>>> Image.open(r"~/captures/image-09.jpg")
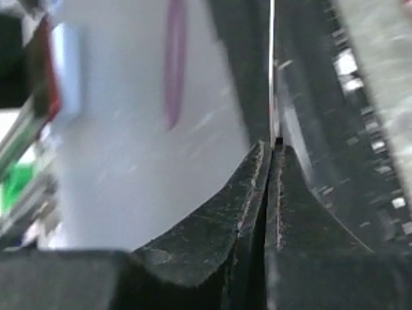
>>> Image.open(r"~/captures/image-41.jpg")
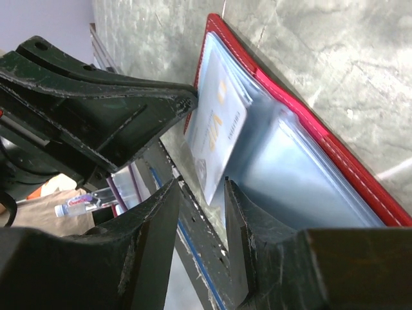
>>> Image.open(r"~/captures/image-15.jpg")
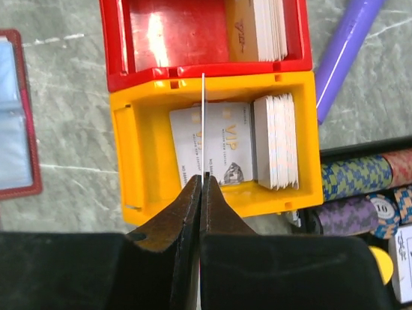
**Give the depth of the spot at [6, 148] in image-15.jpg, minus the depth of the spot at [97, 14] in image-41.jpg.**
-8.6 inches

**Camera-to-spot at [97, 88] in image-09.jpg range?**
approximately 26.8 inches

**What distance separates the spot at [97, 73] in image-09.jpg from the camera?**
approximately 26.9 inches

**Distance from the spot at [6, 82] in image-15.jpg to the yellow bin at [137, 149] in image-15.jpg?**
approximately 5.4 inches

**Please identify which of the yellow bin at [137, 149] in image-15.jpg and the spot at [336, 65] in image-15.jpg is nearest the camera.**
the yellow bin at [137, 149] in image-15.jpg

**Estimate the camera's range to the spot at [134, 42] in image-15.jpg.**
approximately 11.7 inches

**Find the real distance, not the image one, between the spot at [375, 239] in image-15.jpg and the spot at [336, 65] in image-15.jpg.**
approximately 8.1 inches

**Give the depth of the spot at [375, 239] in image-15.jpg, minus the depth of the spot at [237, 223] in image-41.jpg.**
9.9 inches

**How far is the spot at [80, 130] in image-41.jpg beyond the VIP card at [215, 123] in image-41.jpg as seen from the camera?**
approximately 1.2 inches

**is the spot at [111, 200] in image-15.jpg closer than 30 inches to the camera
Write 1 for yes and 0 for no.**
1

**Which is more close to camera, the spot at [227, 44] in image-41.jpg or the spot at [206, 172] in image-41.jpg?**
the spot at [227, 44] in image-41.jpg

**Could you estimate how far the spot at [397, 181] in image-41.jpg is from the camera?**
approximately 3.1 inches

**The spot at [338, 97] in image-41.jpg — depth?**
approximately 3.6 inches

